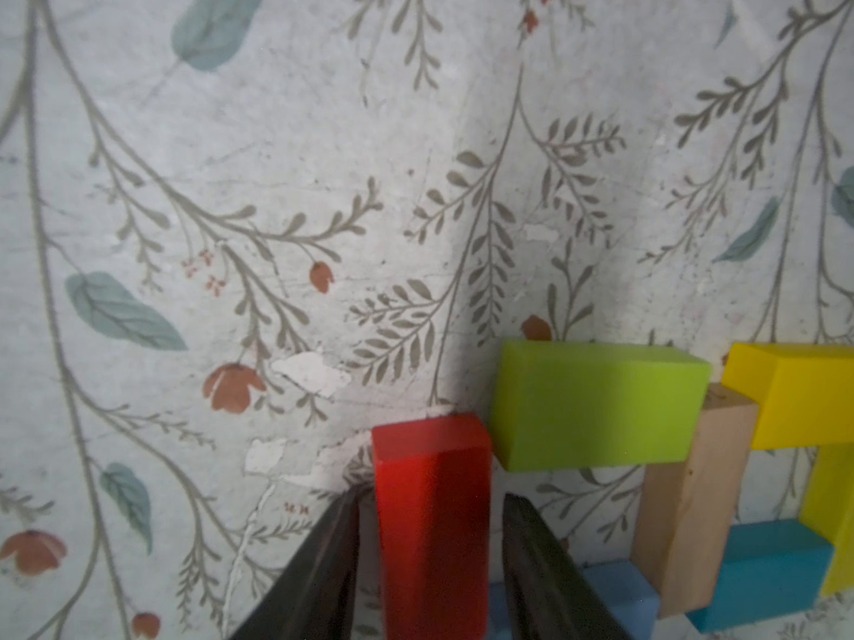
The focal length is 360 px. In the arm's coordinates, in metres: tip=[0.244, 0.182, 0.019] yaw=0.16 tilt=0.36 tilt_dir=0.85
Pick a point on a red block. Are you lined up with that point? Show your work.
Red block: pixel (431, 541)
Where the gripper would land: (436, 517)
Gap right in the image ≈ -0.003 m
Gap up in the image ≈ -0.001 m
Image right, in the arm's axes = (cos(yaw), sin(yaw)) = (cos(0.16), sin(0.16)) = (0.987, 0.159)
Image up, in the arm's axes = (-sin(yaw), cos(yaw)) = (-0.159, 0.987)
Move = gap right × image right + gap up × image up = -0.003 × (0.987, 0.159) + (-0.001) × (-0.159, 0.987) = (-0.003, -0.001) m
Goal = tip + move = (0.244, 0.182) + (-0.003, -0.001) = (0.241, 0.181) m
Distance to move = √((-0.003)² + (-0.001)²) = 0.003 m
Lined up (within 0.02 m)? 0.003 < 0.02, so yes
